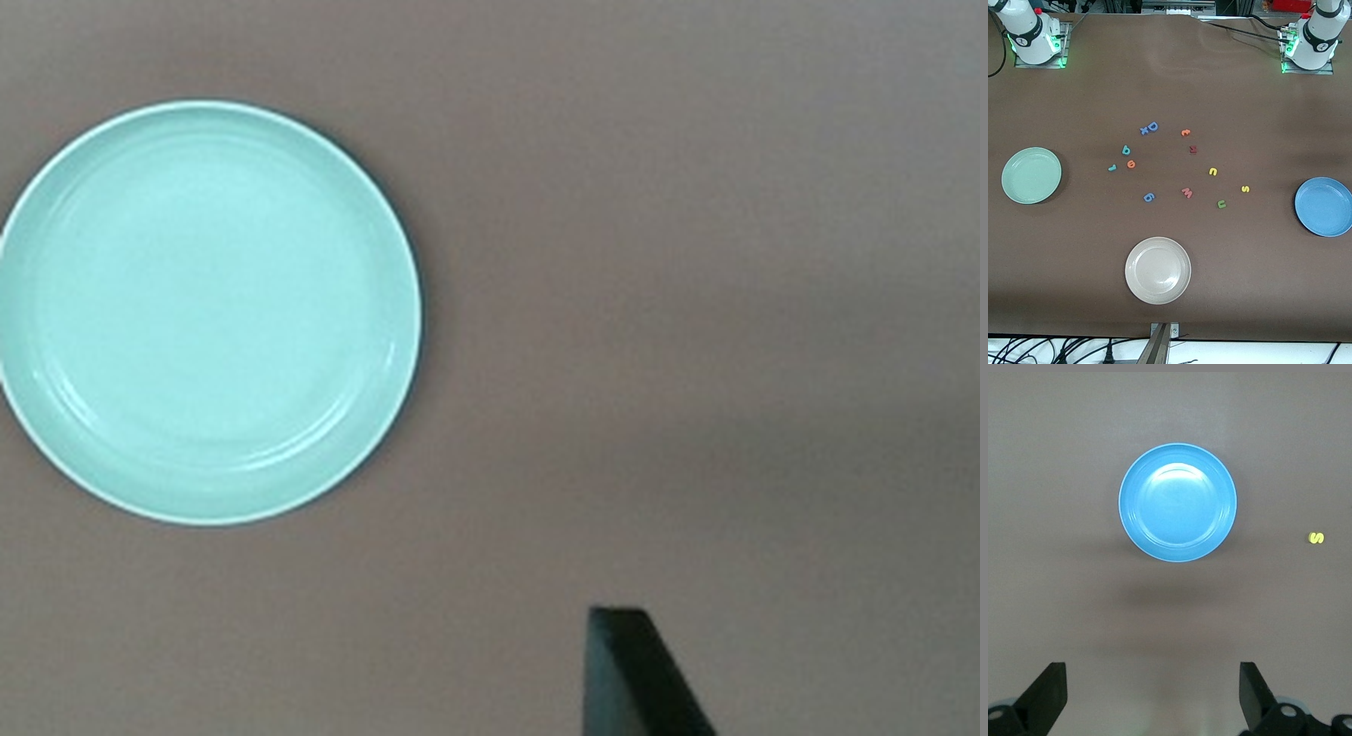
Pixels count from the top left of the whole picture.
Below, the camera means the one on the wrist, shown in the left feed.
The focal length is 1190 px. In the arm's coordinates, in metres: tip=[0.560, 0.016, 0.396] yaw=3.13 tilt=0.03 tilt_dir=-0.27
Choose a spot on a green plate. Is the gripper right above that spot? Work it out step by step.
Green plate: pixel (206, 312)
Spot straight below the gripper: (324, 242)
Error right in the image ~ -0.057 m
Error up in the image ~ -0.034 m
Image right, in the arm's axes = (cos(yaw), sin(yaw)) = (cos(3.13), sin(3.13)) = (-1.000, 0.012)
Image up, in the arm's axes = (-sin(yaw), cos(yaw)) = (-0.012, -1.000)
Move = error right * image right + error up * image up = -0.057 * (-1.000, 0.012) + (-0.034) * (-0.012, -1.000) = (0.057, 0.033) m
Target = tip + move = (0.560, 0.016) + (0.057, 0.033) = (0.617, 0.049) m
Distance to move = sqrt(0.057**2 + 0.033**2) = 0.066 m
Lined up (within 0.02 m)? 0.066 >= 0.02, so no
